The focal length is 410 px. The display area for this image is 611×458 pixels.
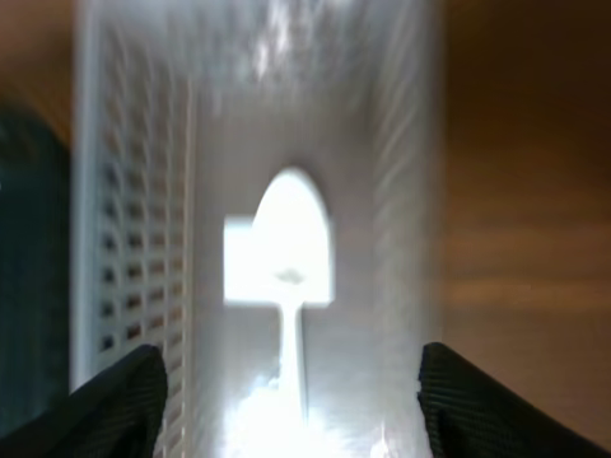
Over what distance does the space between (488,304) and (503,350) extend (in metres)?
0.024

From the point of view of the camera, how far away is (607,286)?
0.208m

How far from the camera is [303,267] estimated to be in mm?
229

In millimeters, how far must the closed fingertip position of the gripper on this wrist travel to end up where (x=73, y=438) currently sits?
48

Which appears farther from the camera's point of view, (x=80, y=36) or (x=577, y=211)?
(x=80, y=36)

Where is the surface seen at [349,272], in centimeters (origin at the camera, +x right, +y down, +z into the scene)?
(2.3, 2.4, 22.5)

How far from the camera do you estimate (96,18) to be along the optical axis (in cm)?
16.1

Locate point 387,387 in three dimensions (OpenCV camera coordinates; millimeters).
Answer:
(43, 84, 222)

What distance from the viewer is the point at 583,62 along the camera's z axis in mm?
210

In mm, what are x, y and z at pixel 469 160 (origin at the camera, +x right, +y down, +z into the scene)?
(84, -35, 217)

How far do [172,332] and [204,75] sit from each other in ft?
0.478

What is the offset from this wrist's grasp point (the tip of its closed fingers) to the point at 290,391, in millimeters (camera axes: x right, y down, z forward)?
(-3, 55, 134)

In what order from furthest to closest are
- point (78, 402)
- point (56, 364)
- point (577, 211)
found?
point (56, 364)
point (577, 211)
point (78, 402)

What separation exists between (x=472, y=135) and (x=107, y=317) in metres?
0.194

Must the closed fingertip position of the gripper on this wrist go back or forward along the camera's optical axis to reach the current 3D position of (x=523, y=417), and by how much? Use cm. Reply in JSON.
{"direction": "back", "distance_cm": 3.3}

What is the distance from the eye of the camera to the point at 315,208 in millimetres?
224

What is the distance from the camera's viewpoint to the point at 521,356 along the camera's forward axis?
213 millimetres

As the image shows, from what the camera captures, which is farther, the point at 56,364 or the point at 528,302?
the point at 56,364

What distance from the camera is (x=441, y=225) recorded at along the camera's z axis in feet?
0.718

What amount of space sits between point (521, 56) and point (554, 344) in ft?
0.480

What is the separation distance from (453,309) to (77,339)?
17.6cm

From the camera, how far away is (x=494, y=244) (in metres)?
0.215

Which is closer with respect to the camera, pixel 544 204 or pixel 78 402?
pixel 78 402

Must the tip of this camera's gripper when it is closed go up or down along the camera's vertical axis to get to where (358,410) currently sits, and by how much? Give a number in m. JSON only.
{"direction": "down", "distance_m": 0.063}

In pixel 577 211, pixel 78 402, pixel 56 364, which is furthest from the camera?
pixel 56 364

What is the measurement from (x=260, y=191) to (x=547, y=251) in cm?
15.1

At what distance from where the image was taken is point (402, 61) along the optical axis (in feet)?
0.727
